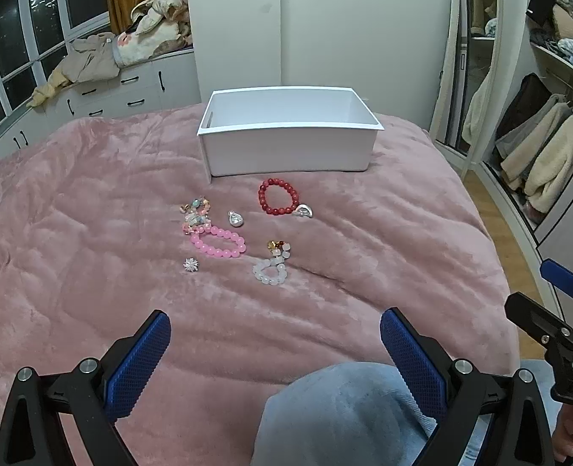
The camera depth at the point at (x=415, y=195) is 40 centimeters.
The camera depth at the point at (x=83, y=106) is 124 centimeters.
The camera depth at the point at (x=308, y=142) is 39 centimeters.
